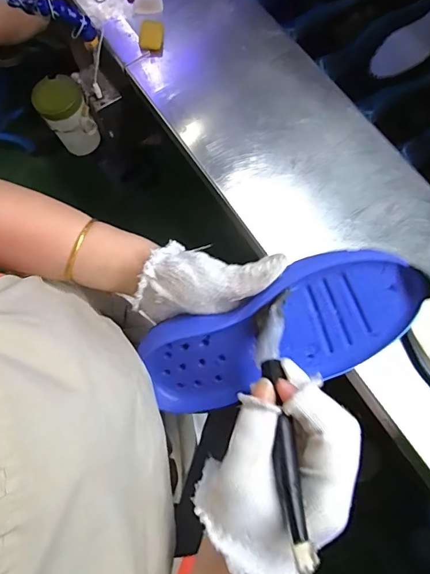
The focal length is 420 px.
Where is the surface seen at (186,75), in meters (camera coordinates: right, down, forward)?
(-0.044, -0.322, 0.596)

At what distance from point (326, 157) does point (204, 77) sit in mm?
221

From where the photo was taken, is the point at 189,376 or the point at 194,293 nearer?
the point at 194,293

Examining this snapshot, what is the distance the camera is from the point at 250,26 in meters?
0.61

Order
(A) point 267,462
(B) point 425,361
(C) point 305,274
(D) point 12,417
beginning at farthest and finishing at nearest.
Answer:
(B) point 425,361
(C) point 305,274
(A) point 267,462
(D) point 12,417

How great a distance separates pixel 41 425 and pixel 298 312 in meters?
0.20

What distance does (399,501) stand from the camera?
126.6 cm

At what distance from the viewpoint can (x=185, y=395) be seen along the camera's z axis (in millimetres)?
371

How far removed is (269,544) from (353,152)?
47.2cm

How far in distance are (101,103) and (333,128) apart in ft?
1.21

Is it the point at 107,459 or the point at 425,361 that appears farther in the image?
the point at 425,361

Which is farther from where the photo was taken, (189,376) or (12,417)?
(189,376)

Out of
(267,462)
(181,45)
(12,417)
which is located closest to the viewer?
(12,417)

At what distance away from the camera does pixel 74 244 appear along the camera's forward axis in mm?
354

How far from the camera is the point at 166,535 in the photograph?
1.010 feet

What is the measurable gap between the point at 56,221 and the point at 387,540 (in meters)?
1.24

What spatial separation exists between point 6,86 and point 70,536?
125.2 centimetres

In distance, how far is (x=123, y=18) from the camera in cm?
59.5

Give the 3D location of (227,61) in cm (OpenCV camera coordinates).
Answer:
(1.9, -34.6, 59.8)

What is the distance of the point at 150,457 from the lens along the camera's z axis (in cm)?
28.5

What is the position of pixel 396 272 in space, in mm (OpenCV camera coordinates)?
(129, -12, 306)

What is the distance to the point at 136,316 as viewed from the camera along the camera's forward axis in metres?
0.45

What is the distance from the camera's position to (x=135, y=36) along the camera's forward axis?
58.9 centimetres
